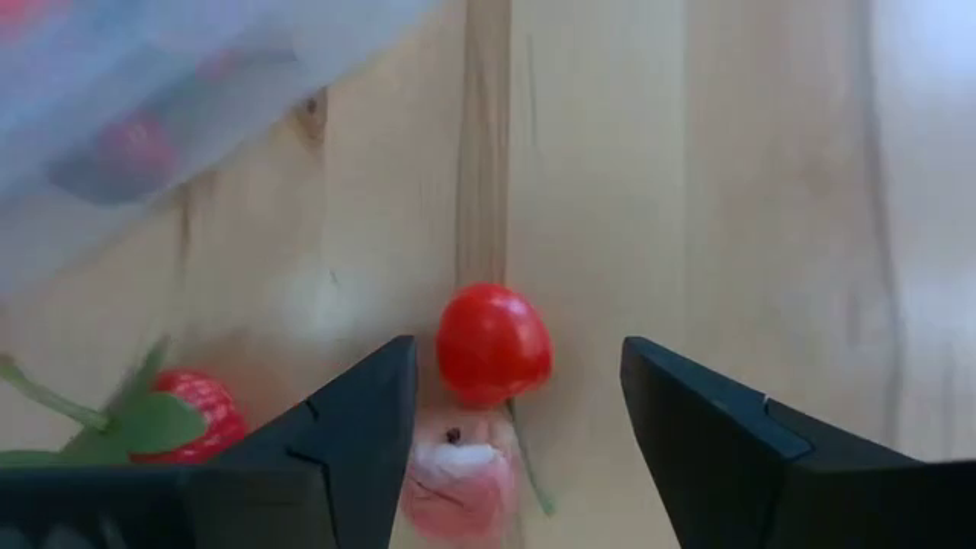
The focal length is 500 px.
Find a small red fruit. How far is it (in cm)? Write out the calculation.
Pixel: (494, 343)
Endpoints: (447, 305), (531, 389)
Apparent size = √((531 - 447)² + (389 - 305)²) = 119 px
Real size ≈ 2.6 cm
Depth = focal length · real size / apparent size = 500 · 2.6 / 119 = 10.9 cm
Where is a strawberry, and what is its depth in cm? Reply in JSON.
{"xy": [192, 415], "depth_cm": 9.9}
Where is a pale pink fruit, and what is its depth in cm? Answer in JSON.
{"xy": [456, 481], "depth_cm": 10.5}
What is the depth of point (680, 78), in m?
0.12
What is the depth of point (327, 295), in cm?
11.5
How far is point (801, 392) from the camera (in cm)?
12.1
